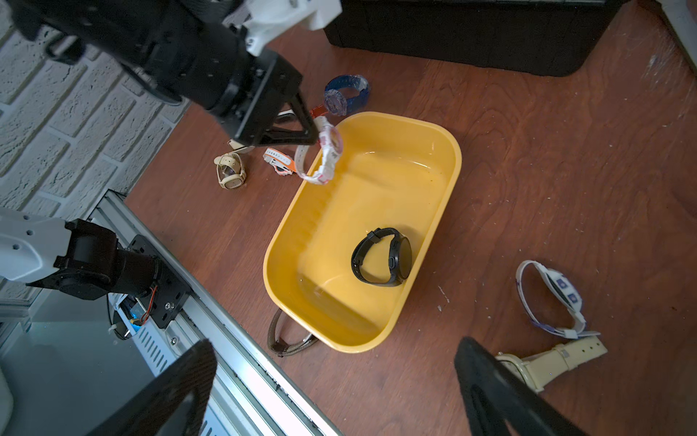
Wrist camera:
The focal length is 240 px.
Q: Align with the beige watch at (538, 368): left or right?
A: right
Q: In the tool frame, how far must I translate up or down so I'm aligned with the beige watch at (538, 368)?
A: 4.4 in down
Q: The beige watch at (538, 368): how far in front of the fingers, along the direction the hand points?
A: around 2.7 in
